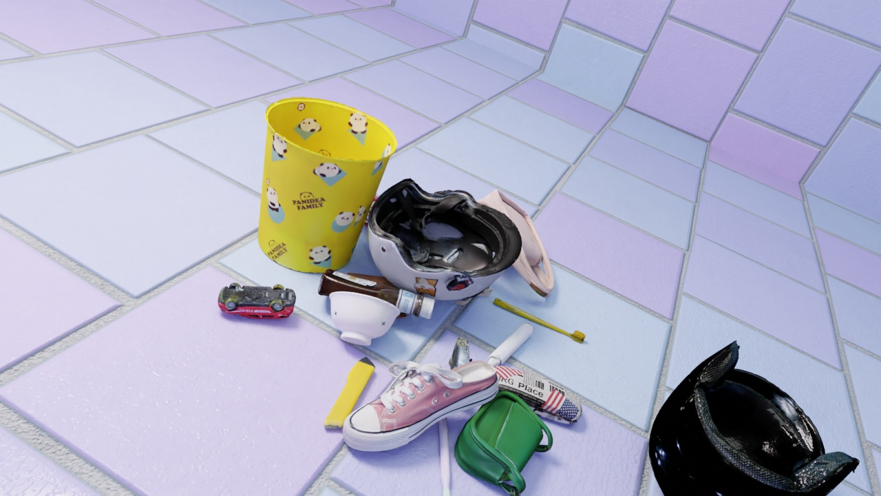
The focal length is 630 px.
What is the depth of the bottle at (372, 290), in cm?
108.1
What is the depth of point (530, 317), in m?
1.23
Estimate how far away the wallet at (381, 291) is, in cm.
114.6
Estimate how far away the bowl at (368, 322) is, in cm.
102.2
